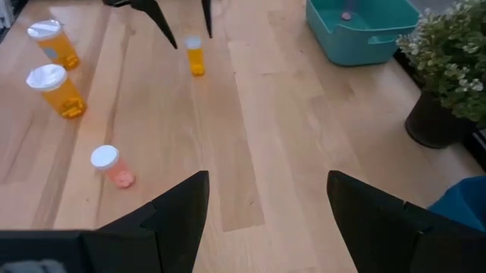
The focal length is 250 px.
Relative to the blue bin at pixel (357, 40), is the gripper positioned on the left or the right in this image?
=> left
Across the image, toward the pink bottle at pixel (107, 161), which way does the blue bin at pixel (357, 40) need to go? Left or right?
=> left
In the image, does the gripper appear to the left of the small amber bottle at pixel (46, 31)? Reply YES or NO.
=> NO
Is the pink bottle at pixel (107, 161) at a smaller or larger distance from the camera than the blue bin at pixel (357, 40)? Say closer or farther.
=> closer
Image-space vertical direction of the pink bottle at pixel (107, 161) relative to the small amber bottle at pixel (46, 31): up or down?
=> down
